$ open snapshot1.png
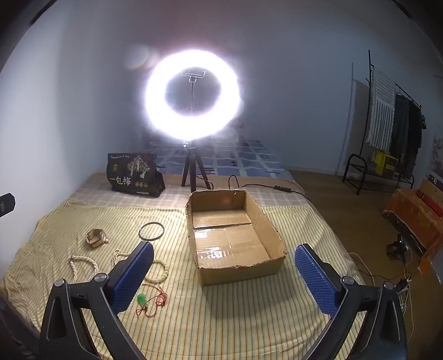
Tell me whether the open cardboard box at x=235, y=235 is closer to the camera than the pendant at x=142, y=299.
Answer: no
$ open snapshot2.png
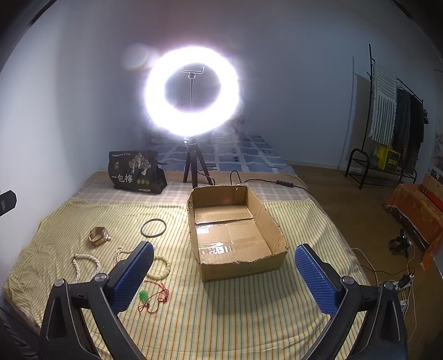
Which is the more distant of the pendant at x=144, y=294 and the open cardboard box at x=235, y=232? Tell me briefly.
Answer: Farther: the open cardboard box
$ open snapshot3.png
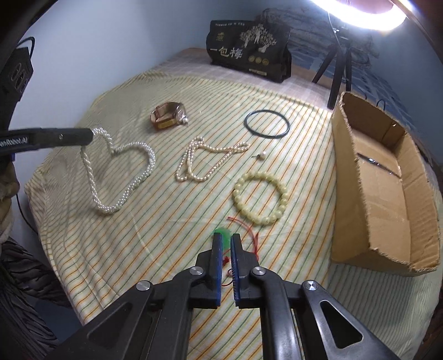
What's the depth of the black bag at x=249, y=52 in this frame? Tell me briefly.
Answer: 30.0 centimeters, roughly.
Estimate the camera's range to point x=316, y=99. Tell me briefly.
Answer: Somewhere near 28.3 centimeters.
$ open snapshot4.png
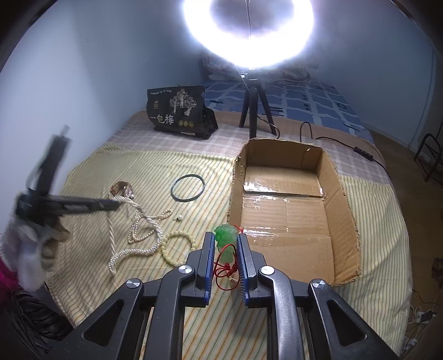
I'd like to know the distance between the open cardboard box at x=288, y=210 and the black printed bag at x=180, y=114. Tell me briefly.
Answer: 37.5 centimeters or so.
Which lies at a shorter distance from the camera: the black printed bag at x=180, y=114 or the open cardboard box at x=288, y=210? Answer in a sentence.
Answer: It looks like the open cardboard box is nearer.
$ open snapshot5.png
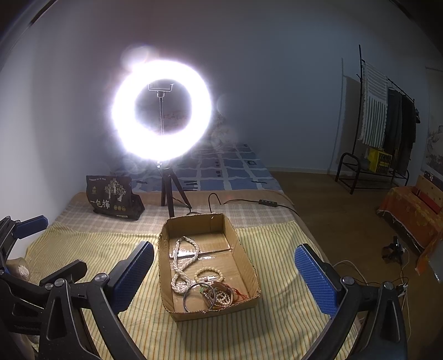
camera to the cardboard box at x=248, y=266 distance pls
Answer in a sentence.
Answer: That's 31.7 centimeters.
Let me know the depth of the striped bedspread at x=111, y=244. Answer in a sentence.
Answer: It's 39.9 centimeters away.
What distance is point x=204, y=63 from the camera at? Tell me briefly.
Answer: Maybe 130.5 centimeters.
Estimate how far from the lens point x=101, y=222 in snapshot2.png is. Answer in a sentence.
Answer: That's 40.6 centimeters.
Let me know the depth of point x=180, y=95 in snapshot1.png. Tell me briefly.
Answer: Roughly 44.8 centimeters.
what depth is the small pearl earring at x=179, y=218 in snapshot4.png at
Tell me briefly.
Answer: 28.4 centimeters or so.
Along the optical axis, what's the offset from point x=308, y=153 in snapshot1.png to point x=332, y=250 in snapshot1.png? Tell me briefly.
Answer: About -144.8 centimeters.
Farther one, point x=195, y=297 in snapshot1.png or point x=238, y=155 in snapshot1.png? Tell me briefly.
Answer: Farther: point x=238, y=155 in snapshot1.png
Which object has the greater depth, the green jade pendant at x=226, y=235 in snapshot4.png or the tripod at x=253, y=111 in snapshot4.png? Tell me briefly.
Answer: the tripod
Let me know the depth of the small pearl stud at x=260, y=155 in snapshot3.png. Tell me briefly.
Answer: Estimated at 20.1 centimeters.
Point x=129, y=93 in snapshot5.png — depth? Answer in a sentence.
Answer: It's roughly 34.4 centimeters from the lens.
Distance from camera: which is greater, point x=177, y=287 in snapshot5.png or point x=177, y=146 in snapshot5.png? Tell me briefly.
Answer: Looks like point x=177, y=146 in snapshot5.png.
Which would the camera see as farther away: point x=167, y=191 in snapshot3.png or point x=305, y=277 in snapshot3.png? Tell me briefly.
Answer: Point x=167, y=191 in snapshot3.png, by depth.
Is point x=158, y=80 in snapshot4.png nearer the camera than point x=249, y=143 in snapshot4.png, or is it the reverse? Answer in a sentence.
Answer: Pretty sure it's point x=249, y=143 in snapshot4.png.
